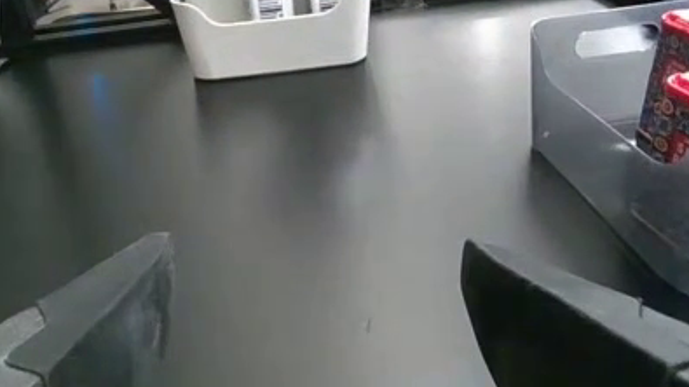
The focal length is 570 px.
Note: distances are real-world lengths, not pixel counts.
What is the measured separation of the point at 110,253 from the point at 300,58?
0.970 feet

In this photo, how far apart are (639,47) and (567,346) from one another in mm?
384

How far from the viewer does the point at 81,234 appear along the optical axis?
350 millimetres

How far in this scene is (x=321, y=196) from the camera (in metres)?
0.375

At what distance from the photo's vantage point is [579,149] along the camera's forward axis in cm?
35.7

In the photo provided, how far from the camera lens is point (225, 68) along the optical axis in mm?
547

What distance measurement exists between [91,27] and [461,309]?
643mm

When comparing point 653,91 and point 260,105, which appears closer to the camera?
point 653,91

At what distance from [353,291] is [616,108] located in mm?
249

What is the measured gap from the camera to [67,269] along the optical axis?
0.321 metres

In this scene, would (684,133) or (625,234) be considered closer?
(684,133)

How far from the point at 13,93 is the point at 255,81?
0.899 ft

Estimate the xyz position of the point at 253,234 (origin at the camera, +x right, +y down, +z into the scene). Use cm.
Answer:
(-5.6, 2.5, 34.3)

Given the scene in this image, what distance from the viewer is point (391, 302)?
29.1 centimetres

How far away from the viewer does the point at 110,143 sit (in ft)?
1.497

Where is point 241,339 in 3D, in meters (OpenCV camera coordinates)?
(-0.050, 0.070, 0.273)

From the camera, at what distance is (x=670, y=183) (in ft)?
0.902

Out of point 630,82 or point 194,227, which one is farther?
point 630,82

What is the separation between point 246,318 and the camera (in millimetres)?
285

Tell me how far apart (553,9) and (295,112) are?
1.213 feet

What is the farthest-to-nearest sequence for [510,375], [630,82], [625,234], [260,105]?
[260,105]
[630,82]
[625,234]
[510,375]

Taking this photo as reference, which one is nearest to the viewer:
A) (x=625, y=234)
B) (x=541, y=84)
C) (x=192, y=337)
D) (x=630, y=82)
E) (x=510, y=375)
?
(x=510, y=375)

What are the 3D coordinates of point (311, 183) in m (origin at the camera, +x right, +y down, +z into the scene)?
(-0.024, -0.007, 0.388)
